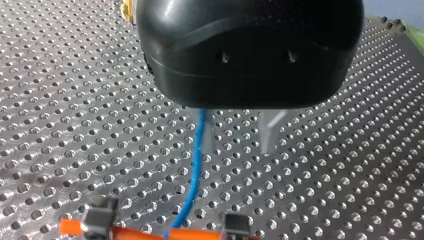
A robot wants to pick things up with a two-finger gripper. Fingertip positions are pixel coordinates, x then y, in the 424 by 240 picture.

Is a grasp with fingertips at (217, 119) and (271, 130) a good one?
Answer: No

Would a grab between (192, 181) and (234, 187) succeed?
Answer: No

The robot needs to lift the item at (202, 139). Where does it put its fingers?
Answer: [[183, 140], [220, 147]]

